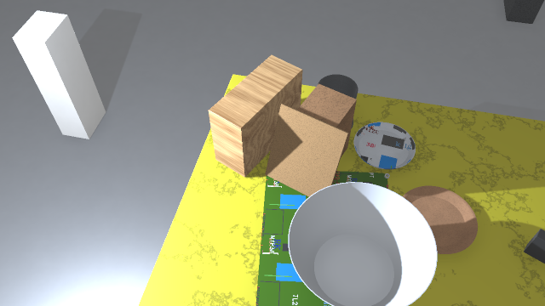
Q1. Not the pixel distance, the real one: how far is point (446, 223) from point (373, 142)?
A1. 24 cm

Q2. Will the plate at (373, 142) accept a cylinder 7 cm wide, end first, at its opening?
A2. yep

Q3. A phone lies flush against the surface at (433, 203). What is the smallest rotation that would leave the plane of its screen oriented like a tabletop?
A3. 0 degrees

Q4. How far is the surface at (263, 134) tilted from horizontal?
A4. 90 degrees

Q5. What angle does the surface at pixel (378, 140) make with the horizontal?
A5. 0 degrees

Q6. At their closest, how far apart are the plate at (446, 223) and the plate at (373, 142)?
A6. 5 cm

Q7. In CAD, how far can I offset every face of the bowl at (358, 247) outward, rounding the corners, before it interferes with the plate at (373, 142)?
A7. 14 cm

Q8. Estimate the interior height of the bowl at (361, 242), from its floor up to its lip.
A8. 10 cm

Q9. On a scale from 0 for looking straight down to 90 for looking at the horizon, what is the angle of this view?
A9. 39 degrees

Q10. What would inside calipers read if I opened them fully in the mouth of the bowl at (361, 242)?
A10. 24 cm

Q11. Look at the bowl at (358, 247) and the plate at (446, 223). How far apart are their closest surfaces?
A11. 4 cm

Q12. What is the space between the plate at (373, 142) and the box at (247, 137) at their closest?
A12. 13 cm

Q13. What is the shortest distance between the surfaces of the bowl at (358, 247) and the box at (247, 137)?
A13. 17 cm

